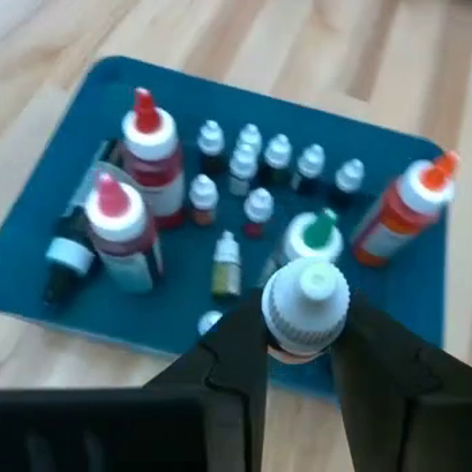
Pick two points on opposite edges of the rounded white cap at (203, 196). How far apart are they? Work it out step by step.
Actual size ≈ 2.4 cm
Edge pixels: (203, 174), (203, 209)
Size in the image = 209 - 174 = 35 px
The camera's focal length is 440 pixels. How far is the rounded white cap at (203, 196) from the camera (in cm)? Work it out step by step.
Distance = focal length × actual size / size in the image = 440 × 2.4 / 35 = 30.2 cm
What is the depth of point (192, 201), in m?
0.305
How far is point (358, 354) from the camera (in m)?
0.075
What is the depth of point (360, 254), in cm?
32.1
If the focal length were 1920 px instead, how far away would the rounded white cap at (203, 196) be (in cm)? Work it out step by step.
Distance = focal length × actual size / size in the image = 1920 × 2.4 / 35 = 131.7 cm
